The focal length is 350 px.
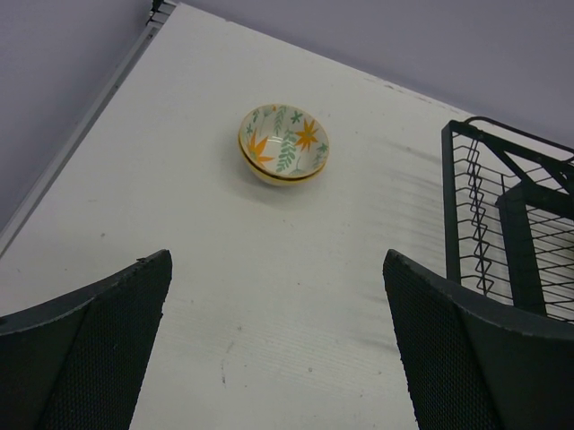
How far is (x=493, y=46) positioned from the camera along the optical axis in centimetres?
60.7

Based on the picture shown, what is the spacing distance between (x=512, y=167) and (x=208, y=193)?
1.458ft

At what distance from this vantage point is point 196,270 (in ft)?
1.36

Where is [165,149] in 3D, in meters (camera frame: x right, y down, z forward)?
(-0.177, -0.095, 0.483)

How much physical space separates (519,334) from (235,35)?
68.7 cm

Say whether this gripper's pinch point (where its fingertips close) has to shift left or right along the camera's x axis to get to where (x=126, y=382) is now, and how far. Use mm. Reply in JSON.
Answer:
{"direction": "left", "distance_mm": 45}

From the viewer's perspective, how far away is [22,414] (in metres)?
0.07

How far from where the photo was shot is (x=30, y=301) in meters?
0.36

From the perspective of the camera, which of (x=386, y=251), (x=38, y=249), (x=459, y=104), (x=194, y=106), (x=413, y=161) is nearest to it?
(x=38, y=249)

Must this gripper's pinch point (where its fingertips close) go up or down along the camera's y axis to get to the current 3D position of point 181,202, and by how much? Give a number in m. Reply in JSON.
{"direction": "up", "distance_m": 0.044}

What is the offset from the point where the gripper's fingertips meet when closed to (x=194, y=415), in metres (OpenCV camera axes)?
(-0.091, 0.173, 0.198)

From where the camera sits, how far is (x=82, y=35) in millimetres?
472

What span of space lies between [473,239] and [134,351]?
21.16 inches

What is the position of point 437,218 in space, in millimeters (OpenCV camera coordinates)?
(227, 0, 549)

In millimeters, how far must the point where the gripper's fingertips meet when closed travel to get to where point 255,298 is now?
281

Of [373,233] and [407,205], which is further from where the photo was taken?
[407,205]

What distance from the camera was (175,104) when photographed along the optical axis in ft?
1.72

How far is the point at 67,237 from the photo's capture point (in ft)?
1.30

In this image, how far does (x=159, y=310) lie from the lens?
137 mm

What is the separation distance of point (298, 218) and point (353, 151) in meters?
0.17

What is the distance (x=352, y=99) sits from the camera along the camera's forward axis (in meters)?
0.63

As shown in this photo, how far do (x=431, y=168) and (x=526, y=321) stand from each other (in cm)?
56.5

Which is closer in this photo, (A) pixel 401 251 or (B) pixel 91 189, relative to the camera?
(B) pixel 91 189

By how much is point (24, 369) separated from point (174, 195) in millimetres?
402

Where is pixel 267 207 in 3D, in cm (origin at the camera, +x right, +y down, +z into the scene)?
(-3.5, -1.4, 48.0)

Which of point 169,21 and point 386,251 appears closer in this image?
point 386,251

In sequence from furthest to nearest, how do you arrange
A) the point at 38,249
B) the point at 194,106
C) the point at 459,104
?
the point at 459,104 → the point at 194,106 → the point at 38,249
